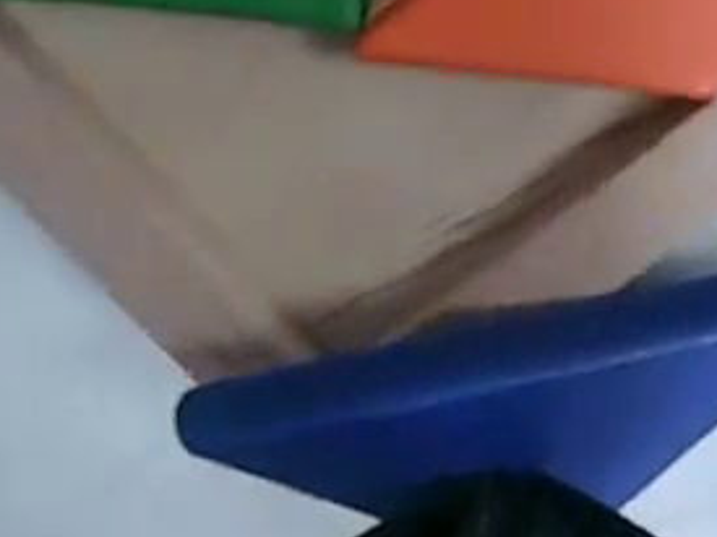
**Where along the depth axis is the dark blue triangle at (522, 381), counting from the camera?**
Around 11.6 centimeters

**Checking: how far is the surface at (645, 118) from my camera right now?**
Around 12.3 centimeters

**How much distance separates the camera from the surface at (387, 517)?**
Around 13.2 centimeters

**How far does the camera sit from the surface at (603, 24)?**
Around 11.3 centimeters

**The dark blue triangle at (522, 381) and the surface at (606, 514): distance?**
Around 1.7 centimeters

